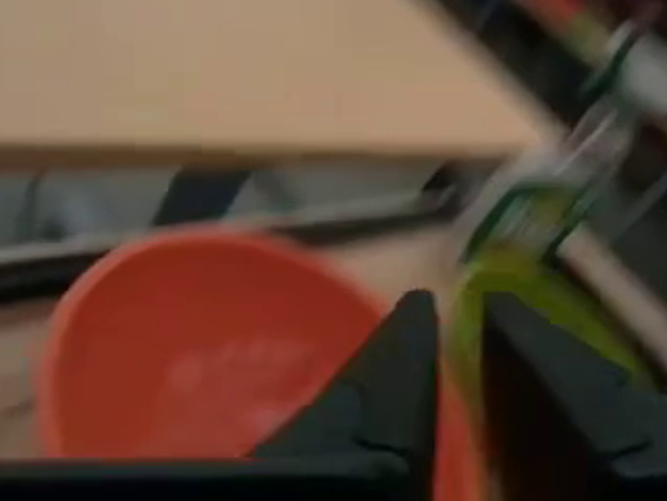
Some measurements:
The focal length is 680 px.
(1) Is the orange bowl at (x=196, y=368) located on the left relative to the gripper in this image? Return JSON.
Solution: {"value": true}
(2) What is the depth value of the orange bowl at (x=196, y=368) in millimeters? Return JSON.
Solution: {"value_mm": 360}
